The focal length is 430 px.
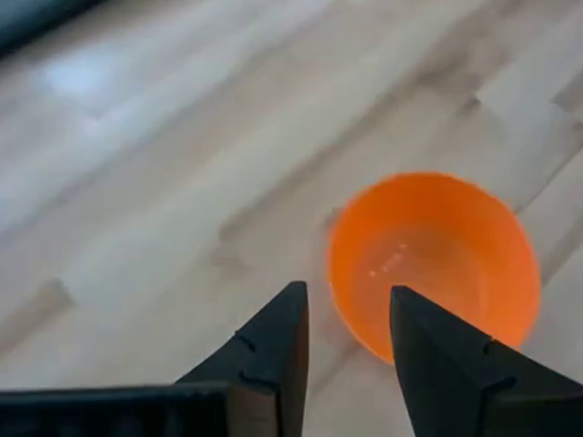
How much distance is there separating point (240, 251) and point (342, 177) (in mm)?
89

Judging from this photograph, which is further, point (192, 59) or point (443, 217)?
point (192, 59)

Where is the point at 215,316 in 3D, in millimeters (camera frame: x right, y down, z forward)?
(-47, 62, 267)

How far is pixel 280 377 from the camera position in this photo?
0.064 m

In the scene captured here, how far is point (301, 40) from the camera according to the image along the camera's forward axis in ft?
1.172

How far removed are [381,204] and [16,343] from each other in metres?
0.240

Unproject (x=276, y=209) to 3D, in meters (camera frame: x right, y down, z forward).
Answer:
(-0.010, -0.006, 0.296)

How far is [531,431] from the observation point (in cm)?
4.8

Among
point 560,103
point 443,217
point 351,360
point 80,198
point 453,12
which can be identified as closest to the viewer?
point 351,360

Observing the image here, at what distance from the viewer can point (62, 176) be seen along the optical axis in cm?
30.9

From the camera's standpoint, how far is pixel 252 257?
282 mm

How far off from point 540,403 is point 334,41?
1.158ft

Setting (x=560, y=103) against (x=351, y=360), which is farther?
(x=560, y=103)

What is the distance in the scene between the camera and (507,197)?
0.973 ft

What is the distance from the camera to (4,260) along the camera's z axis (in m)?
0.284

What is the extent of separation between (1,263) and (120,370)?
109 mm

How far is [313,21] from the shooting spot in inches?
14.38
